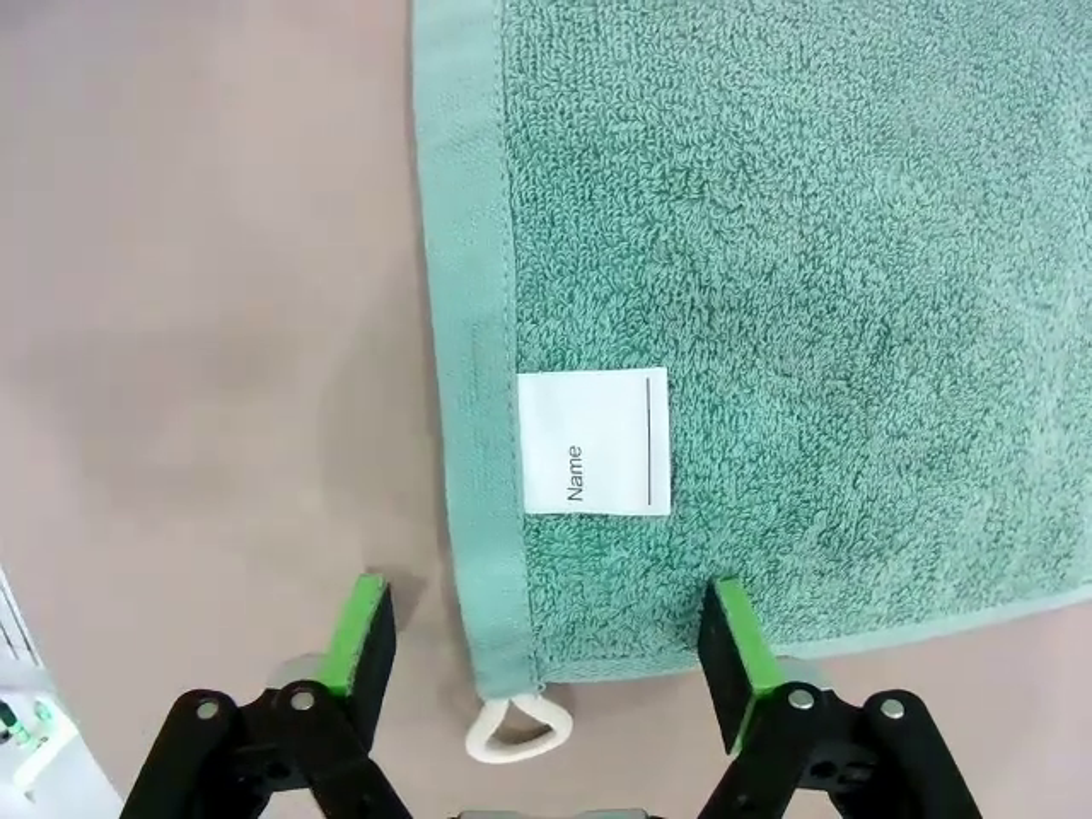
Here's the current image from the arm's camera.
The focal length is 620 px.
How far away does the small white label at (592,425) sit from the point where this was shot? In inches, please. The small white label at (592,425) sits about 5 inches away.
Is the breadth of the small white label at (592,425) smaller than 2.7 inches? yes
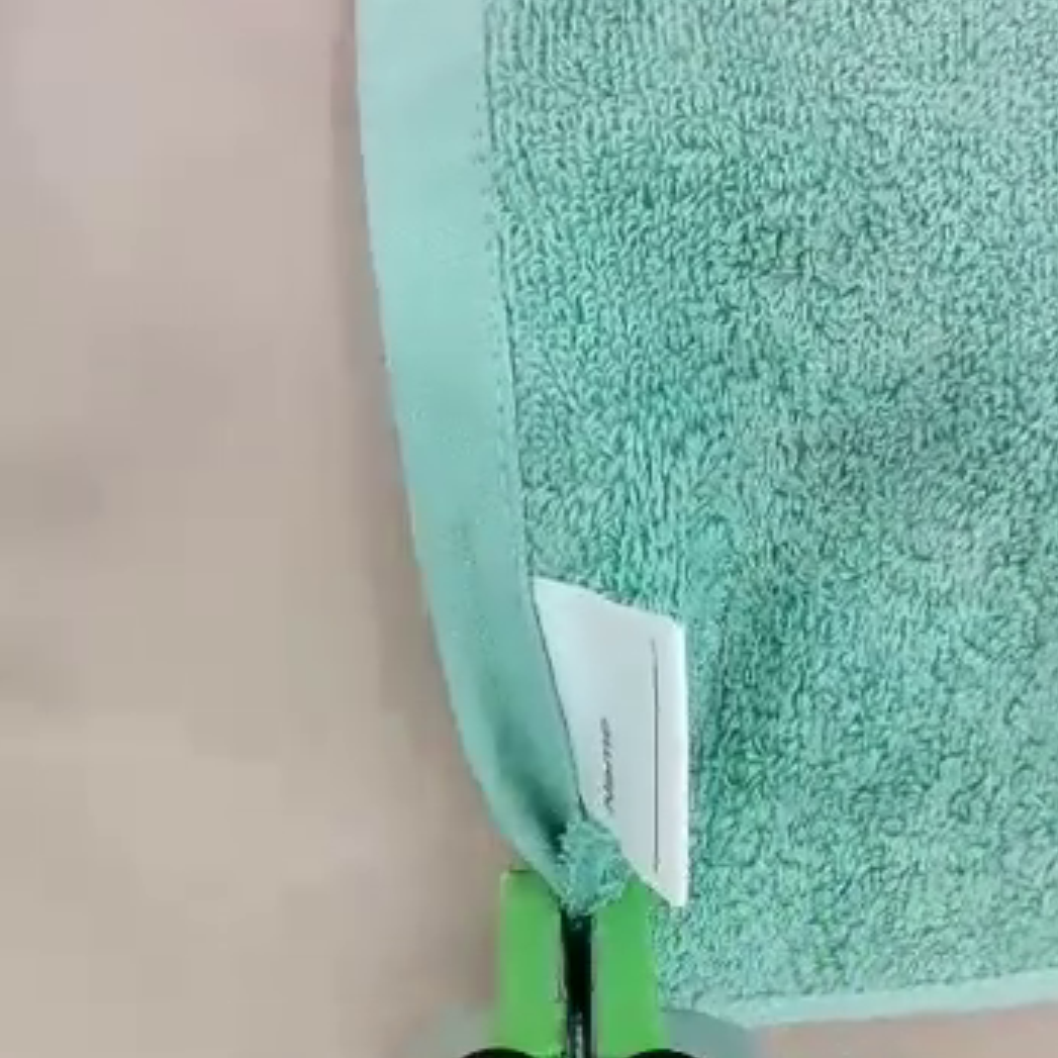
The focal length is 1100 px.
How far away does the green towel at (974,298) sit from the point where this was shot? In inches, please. The green towel at (974,298) sits about 5 inches away.
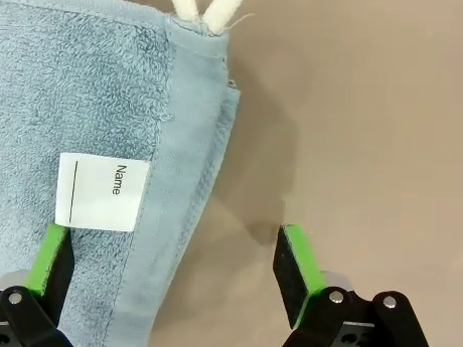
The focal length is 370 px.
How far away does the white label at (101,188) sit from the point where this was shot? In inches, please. The white label at (101,188) sits about 5 inches away.
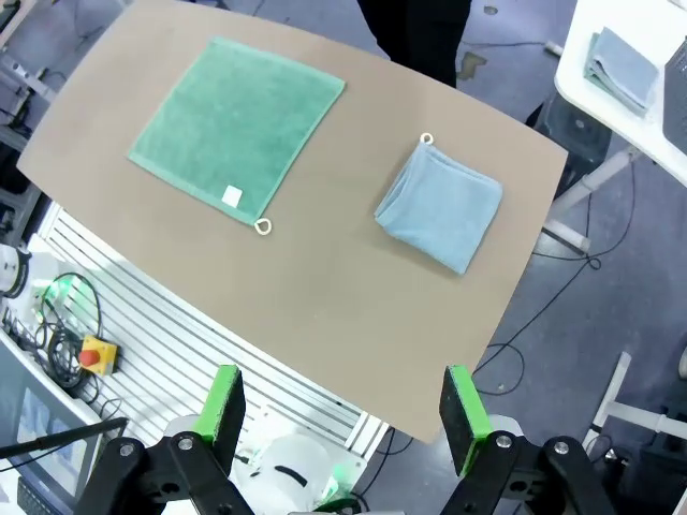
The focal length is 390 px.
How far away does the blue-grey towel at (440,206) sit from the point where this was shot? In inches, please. The blue-grey towel at (440,206) sits about 24 inches away.
